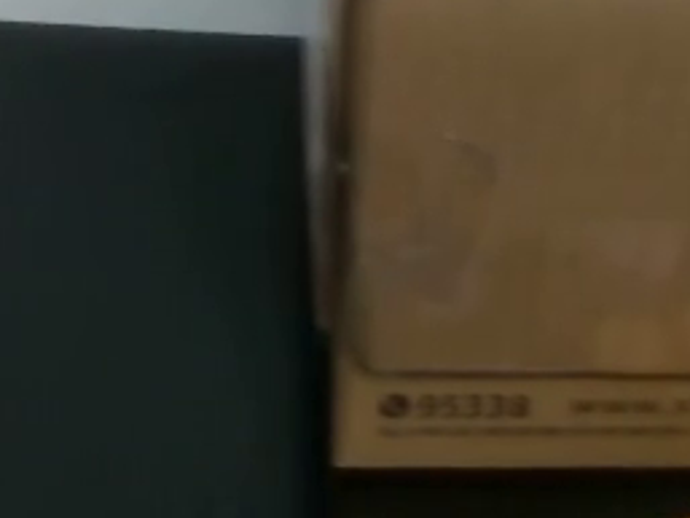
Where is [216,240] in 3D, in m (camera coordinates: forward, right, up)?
(0.533, -0.042, 0.006)

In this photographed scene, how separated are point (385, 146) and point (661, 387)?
0.11 metres

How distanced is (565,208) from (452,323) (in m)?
0.04

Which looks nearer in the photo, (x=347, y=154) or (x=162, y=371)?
(x=347, y=154)

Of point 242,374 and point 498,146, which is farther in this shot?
point 242,374

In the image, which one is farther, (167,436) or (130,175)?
(130,175)

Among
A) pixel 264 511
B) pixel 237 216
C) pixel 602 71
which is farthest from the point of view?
pixel 237 216

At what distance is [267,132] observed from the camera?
1.924 feet

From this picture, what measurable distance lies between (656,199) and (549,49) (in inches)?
2.00

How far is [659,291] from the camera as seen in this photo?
0.40 m

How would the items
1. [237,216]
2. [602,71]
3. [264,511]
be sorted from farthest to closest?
1. [237,216]
2. [264,511]
3. [602,71]

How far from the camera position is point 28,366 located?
1.569 feet

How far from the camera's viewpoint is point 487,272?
0.39 m

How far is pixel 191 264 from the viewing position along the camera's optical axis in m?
0.52

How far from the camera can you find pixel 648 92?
0.36 m

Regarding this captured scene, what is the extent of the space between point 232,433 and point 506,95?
14.6 centimetres

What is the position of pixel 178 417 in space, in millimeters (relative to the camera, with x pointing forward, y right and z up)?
(463, -48, -45)

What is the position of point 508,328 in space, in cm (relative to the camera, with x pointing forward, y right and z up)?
(40.7, 4.1, -1.8)

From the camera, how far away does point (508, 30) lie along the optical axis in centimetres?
35.2

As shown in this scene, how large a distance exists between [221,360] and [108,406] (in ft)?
0.12

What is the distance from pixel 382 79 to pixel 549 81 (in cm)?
3.7

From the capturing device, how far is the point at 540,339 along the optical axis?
0.41m

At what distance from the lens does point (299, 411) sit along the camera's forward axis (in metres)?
0.47
